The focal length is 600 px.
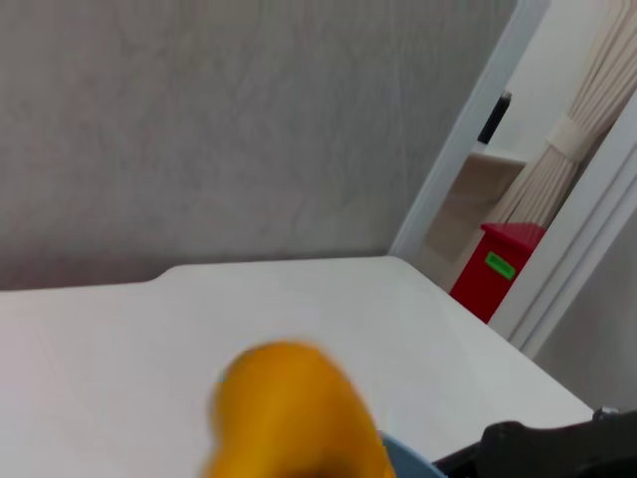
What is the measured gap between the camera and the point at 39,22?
0.432 meters

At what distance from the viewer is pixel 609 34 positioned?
7.738 ft

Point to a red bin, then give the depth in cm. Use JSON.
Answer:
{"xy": [497, 268], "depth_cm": 218.3}

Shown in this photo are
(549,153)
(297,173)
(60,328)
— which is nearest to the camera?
(60,328)

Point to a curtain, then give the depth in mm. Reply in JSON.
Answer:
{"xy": [597, 119], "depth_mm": 2401}

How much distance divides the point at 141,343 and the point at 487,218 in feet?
8.265

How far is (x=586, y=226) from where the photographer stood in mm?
1868

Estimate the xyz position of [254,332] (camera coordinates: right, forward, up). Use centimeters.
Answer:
(-5.7, 60.1, -9.0)

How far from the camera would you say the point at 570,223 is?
6.193 ft

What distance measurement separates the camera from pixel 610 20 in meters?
2.357

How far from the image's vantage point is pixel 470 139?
2.951ft

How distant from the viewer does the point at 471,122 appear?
0.876 meters

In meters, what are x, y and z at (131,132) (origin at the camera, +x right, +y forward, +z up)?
(-0.157, 0.533, 0.095)

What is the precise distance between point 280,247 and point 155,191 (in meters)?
0.222

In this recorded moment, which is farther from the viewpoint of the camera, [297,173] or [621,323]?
[621,323]

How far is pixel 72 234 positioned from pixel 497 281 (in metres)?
1.852

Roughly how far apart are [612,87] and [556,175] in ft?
1.336

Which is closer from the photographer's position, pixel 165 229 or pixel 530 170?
pixel 165 229

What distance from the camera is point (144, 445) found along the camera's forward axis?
0.418m

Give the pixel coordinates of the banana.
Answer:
(288, 408)
